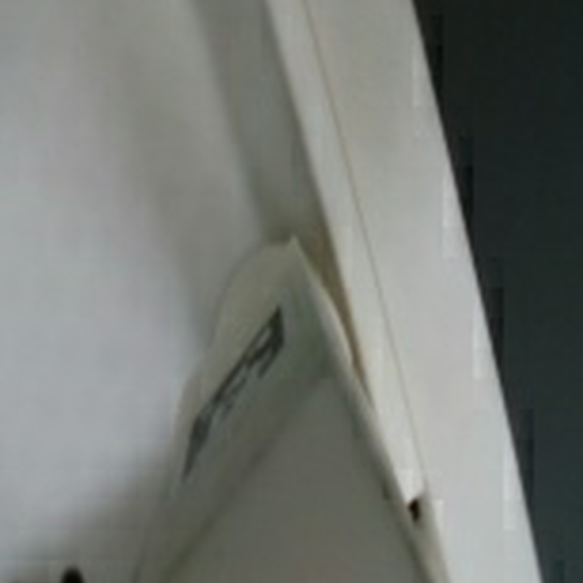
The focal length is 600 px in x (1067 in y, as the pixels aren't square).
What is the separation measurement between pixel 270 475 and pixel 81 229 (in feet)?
0.33

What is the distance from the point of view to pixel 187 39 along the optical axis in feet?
0.50

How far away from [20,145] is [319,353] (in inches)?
4.29

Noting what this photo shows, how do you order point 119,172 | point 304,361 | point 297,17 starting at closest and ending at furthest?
point 304,361 < point 297,17 < point 119,172

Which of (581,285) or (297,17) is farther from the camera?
(581,285)

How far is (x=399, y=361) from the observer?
0.444ft

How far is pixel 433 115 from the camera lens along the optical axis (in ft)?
0.43

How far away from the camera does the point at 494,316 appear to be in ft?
0.54

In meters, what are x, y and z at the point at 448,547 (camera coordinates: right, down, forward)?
(0.037, 0.034, 0.141)

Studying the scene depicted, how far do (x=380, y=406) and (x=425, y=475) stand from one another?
0.01m

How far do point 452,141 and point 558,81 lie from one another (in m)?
0.03

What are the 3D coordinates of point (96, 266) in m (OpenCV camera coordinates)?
(-0.050, -0.004, 0.156)

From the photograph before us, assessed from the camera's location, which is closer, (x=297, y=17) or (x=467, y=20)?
(x=297, y=17)

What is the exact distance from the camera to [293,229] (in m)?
0.16

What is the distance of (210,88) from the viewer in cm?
15.3

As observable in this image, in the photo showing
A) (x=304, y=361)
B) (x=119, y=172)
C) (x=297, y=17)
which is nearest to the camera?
(x=304, y=361)

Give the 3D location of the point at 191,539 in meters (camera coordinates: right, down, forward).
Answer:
(-0.012, 0.017, 0.071)

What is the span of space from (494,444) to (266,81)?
0.07 metres

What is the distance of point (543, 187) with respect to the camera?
163mm

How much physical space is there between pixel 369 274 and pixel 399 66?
2.6 cm

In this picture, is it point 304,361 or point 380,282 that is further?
point 380,282

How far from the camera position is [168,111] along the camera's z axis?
0.15m

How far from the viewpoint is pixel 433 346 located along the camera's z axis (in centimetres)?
13.5
